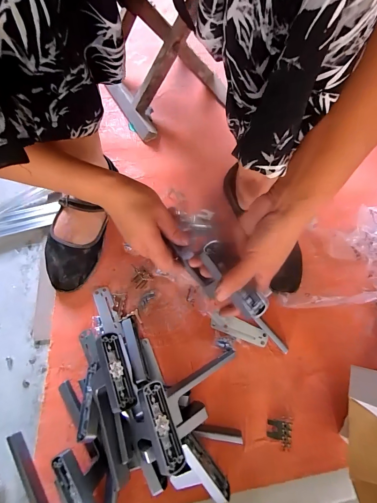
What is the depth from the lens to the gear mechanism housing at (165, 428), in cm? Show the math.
Edges: (147, 383), (175, 475)
Real size across the view ≈ 12.0 cm
Size in pixels = √((175 - 147)² + (475 - 383)²) = 96 px
Focal length ≈ 270 px
Depth = focal length · real size / size in pixels = 270 · 12.0 / 96 = 33.8 cm
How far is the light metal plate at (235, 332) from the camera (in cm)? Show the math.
Edges: (210, 316), (267, 342)
Real size across the view ≈ 10.3 cm
Size in pixels = √((267 - 210)² + (342 - 316)²) = 63 px
Depth = focal length · real size / size in pixels = 270 · 10.3 / 63 = 44.1 cm
